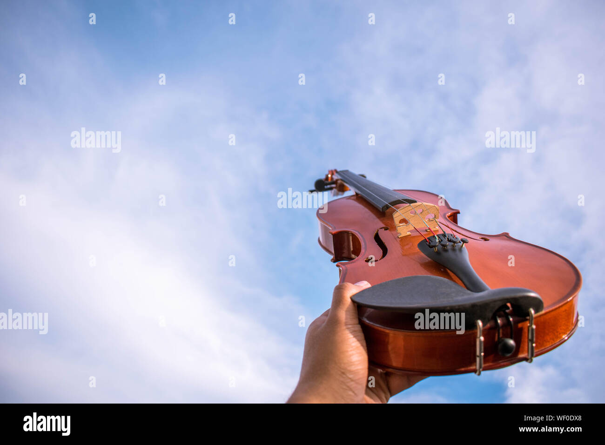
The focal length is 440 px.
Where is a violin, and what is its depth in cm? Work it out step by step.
Location: (443, 281)
Edges: (317, 215), (561, 341)
Size in pixels = √((561 − 317)² + (341 − 215)²) = 275 px
True size ≈ 25.0 cm
Distance from the camera = focal length × true size / size in pixels = 440 × 25.0 / 275 = 40.0 cm
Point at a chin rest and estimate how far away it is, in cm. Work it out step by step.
Location: (446, 298)
Edges: (355, 295), (542, 304)
Size in pixels = √((542 − 355)² + (304 − 295)²) = 187 px
True size ≈ 15.1 cm
Distance from the camera = focal length × true size / size in pixels = 440 × 15.1 / 187 = 35.5 cm
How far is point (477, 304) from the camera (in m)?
0.339
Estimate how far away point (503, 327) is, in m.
0.352
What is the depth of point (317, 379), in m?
0.384
